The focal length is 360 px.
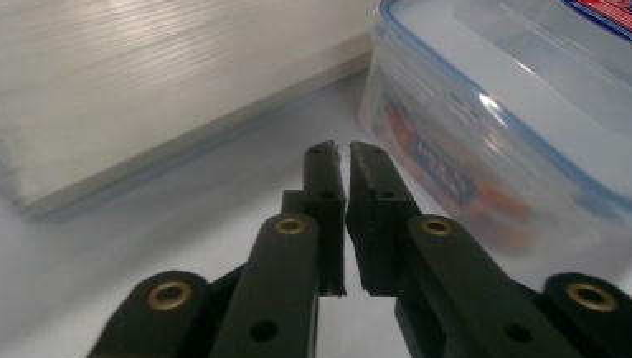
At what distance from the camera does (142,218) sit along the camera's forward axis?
0.155 meters

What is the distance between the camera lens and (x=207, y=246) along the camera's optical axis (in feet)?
0.495

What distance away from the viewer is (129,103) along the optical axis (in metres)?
0.171

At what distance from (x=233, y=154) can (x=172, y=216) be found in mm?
42

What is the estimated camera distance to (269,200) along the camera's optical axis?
0.166 metres

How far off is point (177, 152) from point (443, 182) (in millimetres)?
126

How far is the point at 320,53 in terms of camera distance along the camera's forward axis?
204 mm

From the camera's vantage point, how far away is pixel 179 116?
0.169 m

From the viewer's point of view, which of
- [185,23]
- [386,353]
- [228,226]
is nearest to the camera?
[386,353]

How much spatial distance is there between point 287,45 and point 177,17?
0.222 feet

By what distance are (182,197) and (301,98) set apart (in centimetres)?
8.4

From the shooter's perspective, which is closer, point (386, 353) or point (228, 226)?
point (386, 353)

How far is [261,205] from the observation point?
0.538 ft

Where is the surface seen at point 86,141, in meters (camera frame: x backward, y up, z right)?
(-0.157, 0.017, -0.101)

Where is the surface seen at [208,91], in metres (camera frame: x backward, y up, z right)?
(-0.180, 0.044, -0.054)

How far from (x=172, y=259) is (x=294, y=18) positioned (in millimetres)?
157

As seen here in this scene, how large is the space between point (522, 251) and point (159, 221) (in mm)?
158

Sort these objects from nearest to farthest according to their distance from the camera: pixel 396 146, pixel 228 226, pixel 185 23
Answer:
pixel 228 226 → pixel 396 146 → pixel 185 23

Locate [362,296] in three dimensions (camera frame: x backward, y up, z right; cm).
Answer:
(-14.5, -4.8, 1.9)

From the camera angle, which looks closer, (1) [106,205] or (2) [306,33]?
(1) [106,205]

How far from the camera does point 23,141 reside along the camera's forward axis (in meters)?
0.154

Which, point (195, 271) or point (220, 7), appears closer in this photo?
point (195, 271)

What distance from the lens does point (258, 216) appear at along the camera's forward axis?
16.1cm
